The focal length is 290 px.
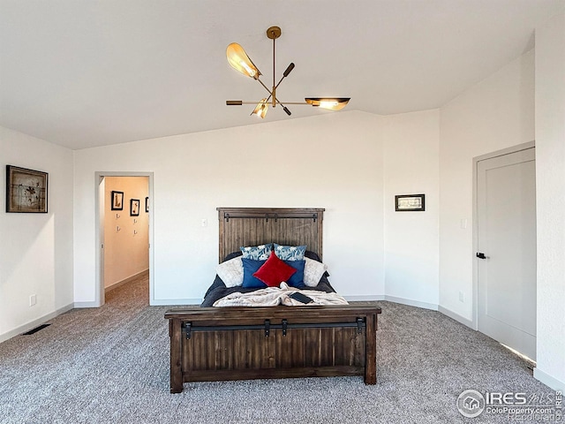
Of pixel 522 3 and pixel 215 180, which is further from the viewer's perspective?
pixel 215 180

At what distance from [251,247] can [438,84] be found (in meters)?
3.16

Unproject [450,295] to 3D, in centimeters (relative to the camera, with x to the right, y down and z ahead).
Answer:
(229, 113, 400)

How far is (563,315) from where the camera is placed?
226cm

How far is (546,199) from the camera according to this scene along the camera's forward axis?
238 centimetres

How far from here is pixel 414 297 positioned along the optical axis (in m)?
4.44

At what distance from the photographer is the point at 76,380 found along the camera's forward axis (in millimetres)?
2438

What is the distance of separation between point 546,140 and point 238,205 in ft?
11.7

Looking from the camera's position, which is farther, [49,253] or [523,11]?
[49,253]

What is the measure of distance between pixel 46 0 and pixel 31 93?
51.4 inches

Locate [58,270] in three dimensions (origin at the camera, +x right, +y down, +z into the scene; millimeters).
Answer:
(-3098, 813, 4074)

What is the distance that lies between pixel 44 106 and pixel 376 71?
342 cm

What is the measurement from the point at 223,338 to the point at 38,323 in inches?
116

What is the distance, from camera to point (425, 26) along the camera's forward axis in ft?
7.94

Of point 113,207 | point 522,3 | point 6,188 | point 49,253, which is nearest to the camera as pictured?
point 522,3

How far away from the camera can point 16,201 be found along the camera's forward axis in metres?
3.39

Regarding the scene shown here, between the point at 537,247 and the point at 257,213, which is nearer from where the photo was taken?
the point at 537,247

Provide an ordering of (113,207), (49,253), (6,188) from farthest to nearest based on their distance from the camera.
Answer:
(113,207) → (49,253) → (6,188)

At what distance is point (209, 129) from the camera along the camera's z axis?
4.49 meters

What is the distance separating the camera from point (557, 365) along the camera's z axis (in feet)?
7.52

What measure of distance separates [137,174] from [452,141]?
4.57 m

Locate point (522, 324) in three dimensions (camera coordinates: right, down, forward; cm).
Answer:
(241, 113, 296)

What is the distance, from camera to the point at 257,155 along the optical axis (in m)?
4.59
